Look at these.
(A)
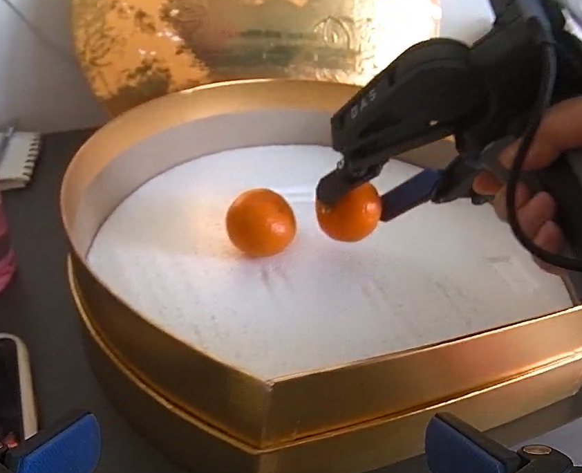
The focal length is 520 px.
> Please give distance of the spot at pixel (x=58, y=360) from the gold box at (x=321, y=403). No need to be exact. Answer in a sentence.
From the spot at pixel (x=58, y=360) to the gold box at (x=321, y=403) it is 16cm.
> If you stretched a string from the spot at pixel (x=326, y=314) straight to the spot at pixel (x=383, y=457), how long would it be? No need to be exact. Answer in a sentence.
The actual distance between the spot at pixel (x=326, y=314) and the spot at pixel (x=383, y=457) is close to 9cm.
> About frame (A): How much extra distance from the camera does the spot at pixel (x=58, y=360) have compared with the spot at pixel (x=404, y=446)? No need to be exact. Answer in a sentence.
The range offset of the spot at pixel (x=58, y=360) beyond the spot at pixel (x=404, y=446) is 4cm.
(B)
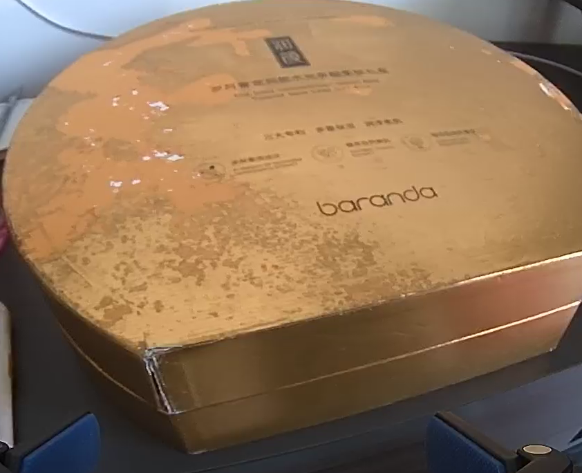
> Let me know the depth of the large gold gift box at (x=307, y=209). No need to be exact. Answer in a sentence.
The large gold gift box at (x=307, y=209) appears at a camera distance of 22cm.
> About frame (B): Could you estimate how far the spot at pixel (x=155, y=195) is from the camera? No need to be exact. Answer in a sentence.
The camera is separated from the spot at pixel (x=155, y=195) by 23cm.
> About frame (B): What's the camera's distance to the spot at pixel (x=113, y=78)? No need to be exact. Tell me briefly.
The spot at pixel (x=113, y=78) sits 31cm from the camera.
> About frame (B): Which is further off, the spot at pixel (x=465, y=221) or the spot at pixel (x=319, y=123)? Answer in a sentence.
Comparing the spot at pixel (x=319, y=123) and the spot at pixel (x=465, y=221), the more distant object is the spot at pixel (x=319, y=123).
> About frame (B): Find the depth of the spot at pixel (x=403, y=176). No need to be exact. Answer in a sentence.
Along the camera's viewing axis, the spot at pixel (x=403, y=176) is 24cm out.
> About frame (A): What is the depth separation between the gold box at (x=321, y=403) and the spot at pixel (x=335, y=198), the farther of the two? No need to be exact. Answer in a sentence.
The spot at pixel (x=335, y=198) is more remote from the camera than the gold box at (x=321, y=403) by 12cm.
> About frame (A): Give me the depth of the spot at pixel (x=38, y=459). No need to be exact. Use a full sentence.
The camera's distance to the spot at pixel (x=38, y=459) comes out to 10cm.
